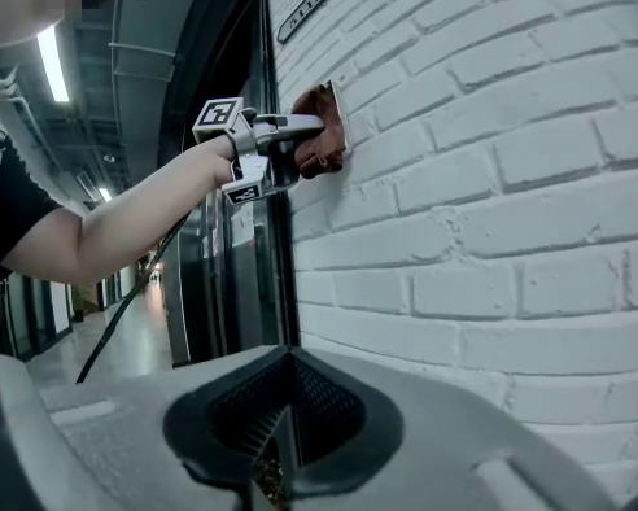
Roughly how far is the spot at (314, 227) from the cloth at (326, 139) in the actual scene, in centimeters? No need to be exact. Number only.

16

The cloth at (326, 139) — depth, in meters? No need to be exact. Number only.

0.27

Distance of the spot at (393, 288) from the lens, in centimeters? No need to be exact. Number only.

26

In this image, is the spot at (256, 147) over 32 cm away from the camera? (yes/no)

no

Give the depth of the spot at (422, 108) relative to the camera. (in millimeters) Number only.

209

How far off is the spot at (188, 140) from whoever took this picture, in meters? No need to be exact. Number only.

1.73

